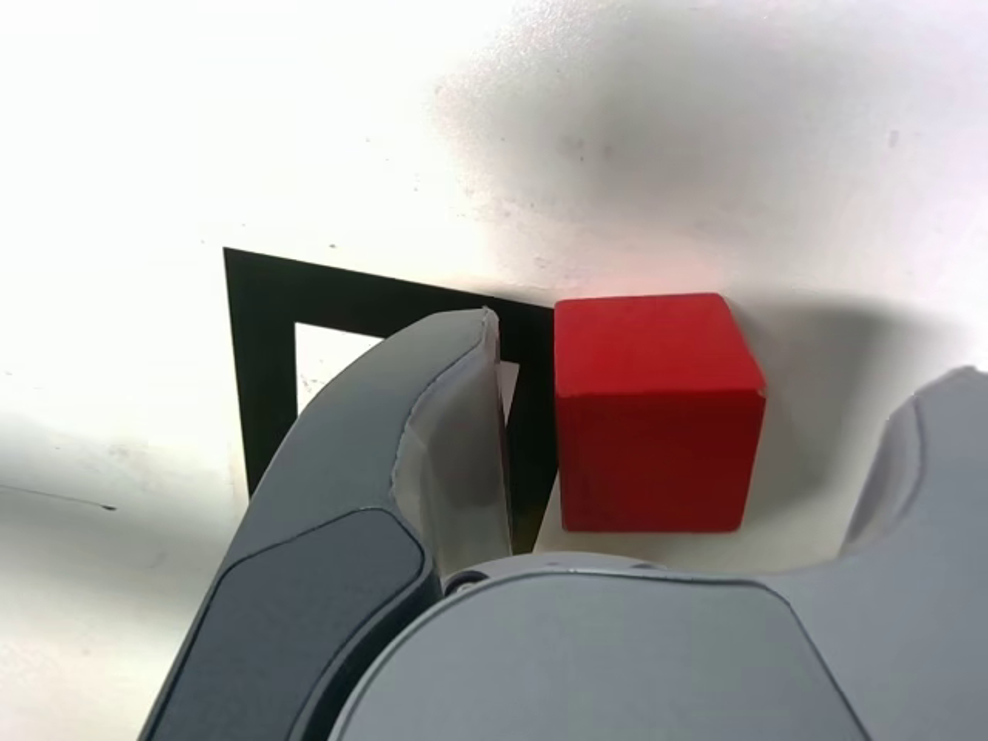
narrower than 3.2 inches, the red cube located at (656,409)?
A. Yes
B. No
A. Yes
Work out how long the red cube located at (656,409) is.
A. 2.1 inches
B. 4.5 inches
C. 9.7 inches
A. 2.1 inches
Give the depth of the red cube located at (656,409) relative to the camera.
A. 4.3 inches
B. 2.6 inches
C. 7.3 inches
A. 4.3 inches
